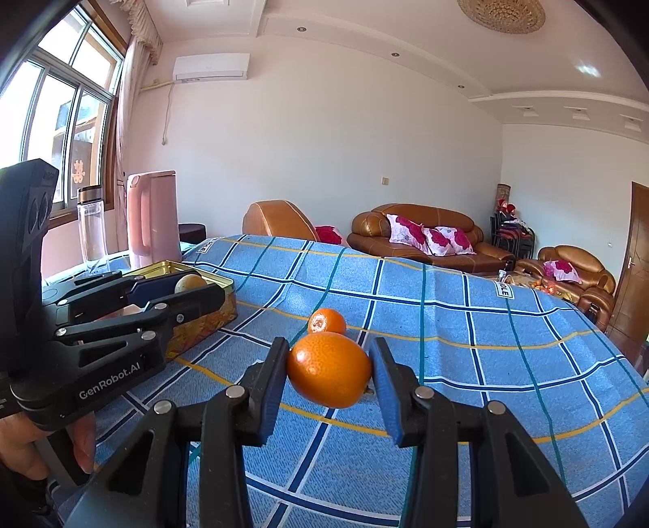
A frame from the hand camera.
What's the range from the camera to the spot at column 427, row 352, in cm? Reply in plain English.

The spot at column 427, row 352 is at a depth of 28.0 cm.

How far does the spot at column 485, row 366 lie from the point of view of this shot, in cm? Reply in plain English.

The distance from the camera to the spot at column 485, row 366 is 24.8 cm.

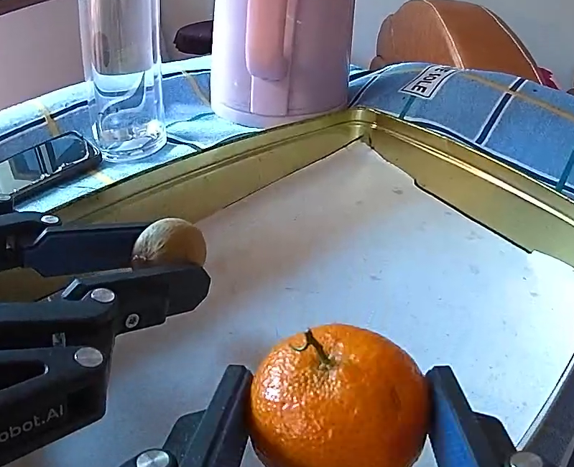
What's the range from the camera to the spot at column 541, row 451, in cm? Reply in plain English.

The spot at column 541, row 451 is at a depth of 13.8 cm.

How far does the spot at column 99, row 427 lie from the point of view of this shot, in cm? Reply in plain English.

The distance from the camera to the spot at column 99, row 427 is 14.4 cm.

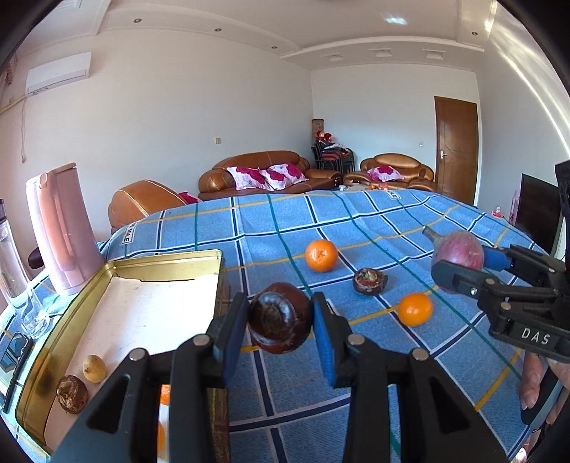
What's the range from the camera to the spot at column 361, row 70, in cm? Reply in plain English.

The spot at column 361, row 70 is at a depth of 308.2 cm.

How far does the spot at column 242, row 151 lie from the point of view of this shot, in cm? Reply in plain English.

The distance from the camera to the spot at column 242, row 151 is 301.0 cm.

